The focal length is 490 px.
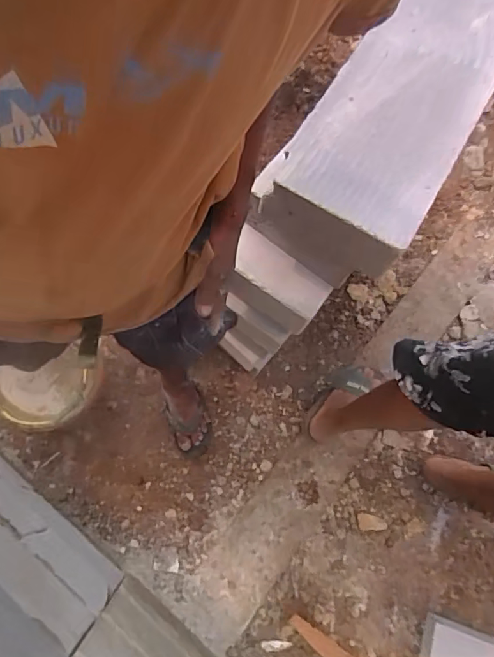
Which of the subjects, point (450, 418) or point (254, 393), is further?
point (254, 393)

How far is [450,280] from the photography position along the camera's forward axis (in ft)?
5.164

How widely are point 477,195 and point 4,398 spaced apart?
161.1 centimetres

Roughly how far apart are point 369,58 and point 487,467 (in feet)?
3.504

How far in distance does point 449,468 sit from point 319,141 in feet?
3.366

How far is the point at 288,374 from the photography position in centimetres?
143.4

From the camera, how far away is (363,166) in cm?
65.8

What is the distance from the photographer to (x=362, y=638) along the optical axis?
4.125 feet

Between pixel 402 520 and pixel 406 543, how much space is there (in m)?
0.055

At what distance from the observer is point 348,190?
0.641 meters

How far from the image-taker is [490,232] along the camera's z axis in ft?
5.488

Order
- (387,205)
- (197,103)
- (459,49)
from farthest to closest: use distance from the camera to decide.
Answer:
(459,49), (387,205), (197,103)

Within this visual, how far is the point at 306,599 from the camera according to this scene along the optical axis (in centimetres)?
127.4

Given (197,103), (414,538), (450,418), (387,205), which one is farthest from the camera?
(414,538)

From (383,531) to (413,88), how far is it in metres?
1.071

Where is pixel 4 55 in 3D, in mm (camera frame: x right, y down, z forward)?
(-91, -102, 173)

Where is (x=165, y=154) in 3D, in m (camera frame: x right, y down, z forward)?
(-0.046, -0.099, 0.271)

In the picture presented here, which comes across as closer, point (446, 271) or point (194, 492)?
point (194, 492)

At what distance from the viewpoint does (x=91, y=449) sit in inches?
51.20

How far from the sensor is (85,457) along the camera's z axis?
1292 millimetres

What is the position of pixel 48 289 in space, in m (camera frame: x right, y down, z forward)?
(-0.152, -0.030, 0.364)

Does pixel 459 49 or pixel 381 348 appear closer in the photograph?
pixel 459 49

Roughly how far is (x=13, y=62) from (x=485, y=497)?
1.403 m
